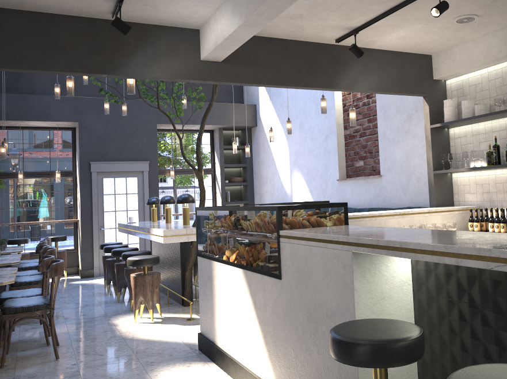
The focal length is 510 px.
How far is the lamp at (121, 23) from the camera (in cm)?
408.8
